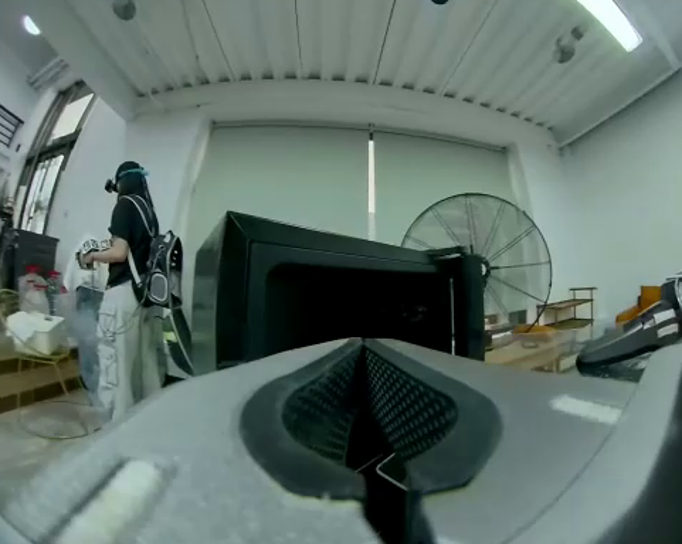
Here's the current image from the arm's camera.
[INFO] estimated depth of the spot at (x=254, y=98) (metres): 1.558
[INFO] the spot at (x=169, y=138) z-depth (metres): 1.593
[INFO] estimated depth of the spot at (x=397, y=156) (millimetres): 1883
